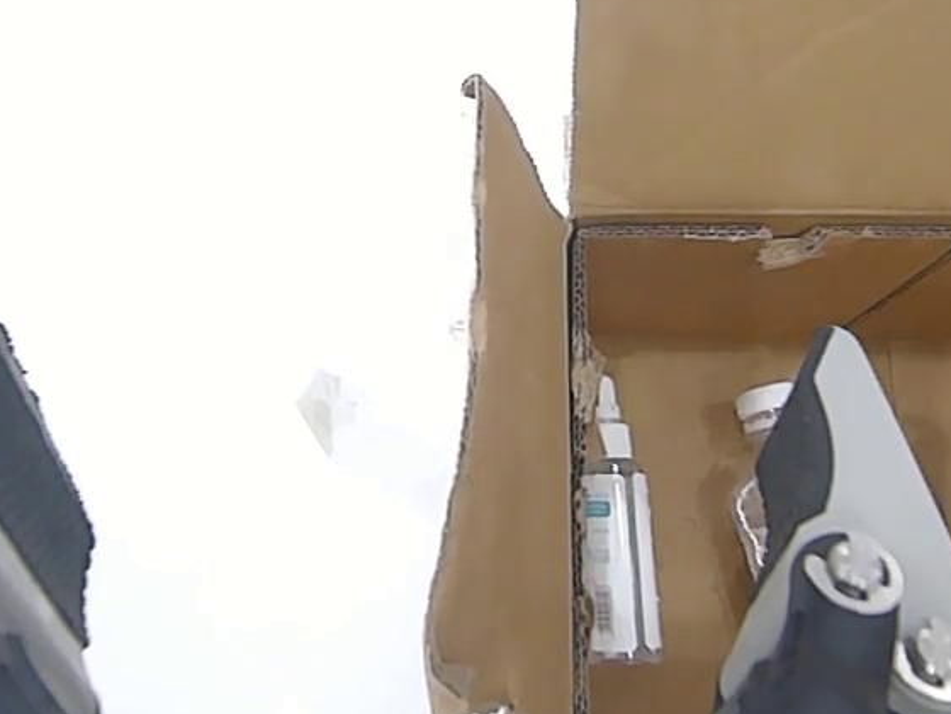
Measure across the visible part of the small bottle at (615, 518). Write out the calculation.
True span ≈ 14.2 cm
Endpoints: (603, 374), (627, 661)
Apparent span = √((627 - 603)² + (661 - 374)²) = 288 px
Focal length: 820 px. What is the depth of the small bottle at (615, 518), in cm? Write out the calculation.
Distance from the camera = focal length · true span / apparent span = 820 · 14.2 / 288 = 40.4 cm
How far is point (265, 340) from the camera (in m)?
0.488
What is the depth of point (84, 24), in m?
0.572
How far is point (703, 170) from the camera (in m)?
0.306
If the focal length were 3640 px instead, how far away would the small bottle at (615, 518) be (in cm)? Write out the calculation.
Distance from the camera = focal length · true span / apparent span = 3640 · 14.2 / 288 = 179.5 cm
